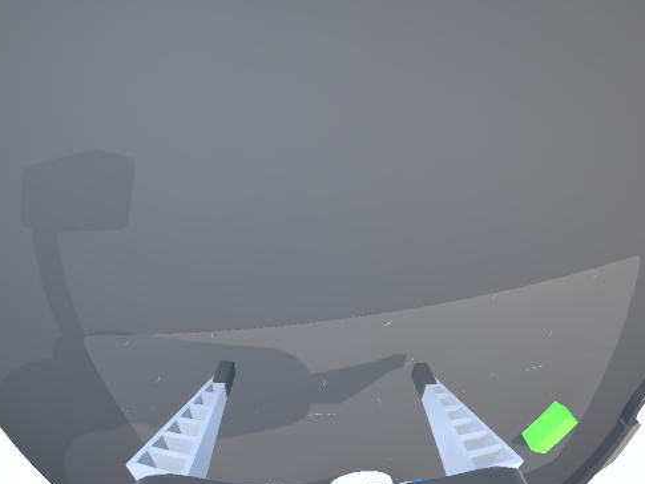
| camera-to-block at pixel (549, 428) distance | 16.2 centimetres. |
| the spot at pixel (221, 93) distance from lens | 11.1 centimetres. |
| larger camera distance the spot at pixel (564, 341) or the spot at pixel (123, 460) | The spot at pixel (123, 460). |
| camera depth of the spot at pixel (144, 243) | 12.8 centimetres. |
